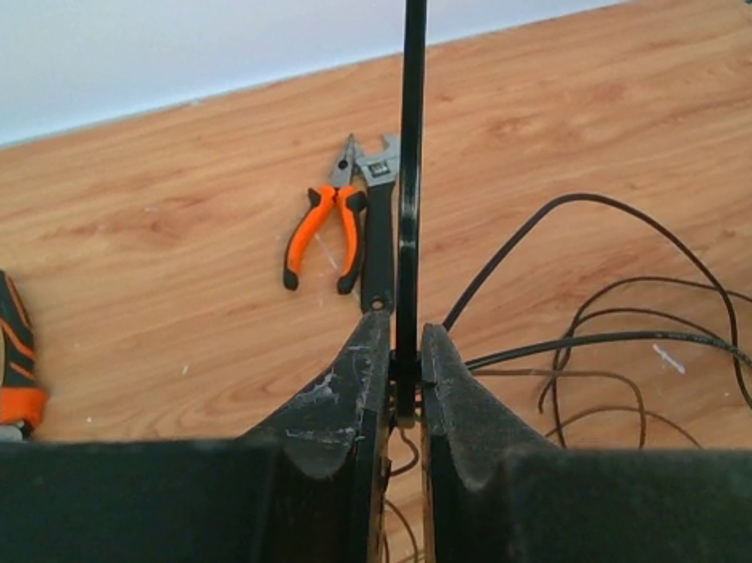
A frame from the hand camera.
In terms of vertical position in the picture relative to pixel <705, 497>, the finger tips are further up.
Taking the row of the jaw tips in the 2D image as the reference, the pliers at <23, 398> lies below it.
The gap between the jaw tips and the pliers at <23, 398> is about 13.3 inches.
